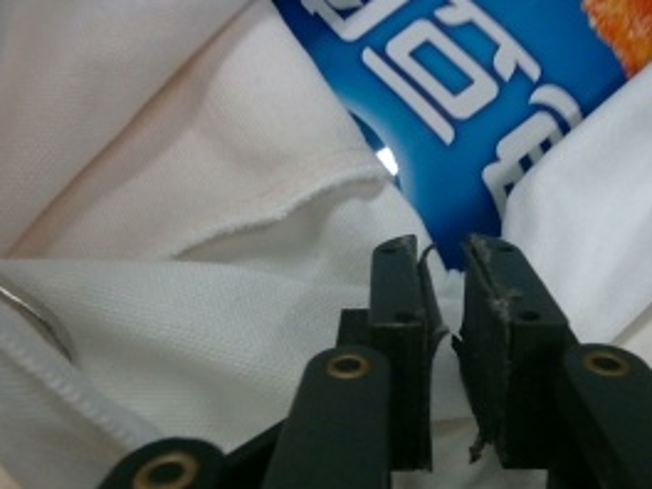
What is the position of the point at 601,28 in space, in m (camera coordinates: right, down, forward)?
(0.077, -0.060, 0.140)

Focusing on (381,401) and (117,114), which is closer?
(381,401)

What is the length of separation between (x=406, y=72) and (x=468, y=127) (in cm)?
2.3

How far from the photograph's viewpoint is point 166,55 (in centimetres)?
13.0

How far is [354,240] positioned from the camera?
4.29 inches

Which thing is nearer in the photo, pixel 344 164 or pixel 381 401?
pixel 381 401

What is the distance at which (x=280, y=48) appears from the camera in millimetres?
135

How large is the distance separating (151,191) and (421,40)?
0.262 feet

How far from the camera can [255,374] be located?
0.10m

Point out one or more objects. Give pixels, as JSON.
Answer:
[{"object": "metal ring", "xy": [8, 290]}]

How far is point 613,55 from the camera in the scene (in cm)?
13.7

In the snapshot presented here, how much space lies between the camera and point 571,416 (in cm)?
5.9

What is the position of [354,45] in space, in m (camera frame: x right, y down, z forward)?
(0.008, -0.055, 0.147)

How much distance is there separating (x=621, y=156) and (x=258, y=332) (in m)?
0.09

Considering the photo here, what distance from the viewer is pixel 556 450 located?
6.7 centimetres

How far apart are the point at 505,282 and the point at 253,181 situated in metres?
0.07

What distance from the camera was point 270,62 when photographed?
5.24 inches

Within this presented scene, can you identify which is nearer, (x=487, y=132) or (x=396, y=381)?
(x=396, y=381)
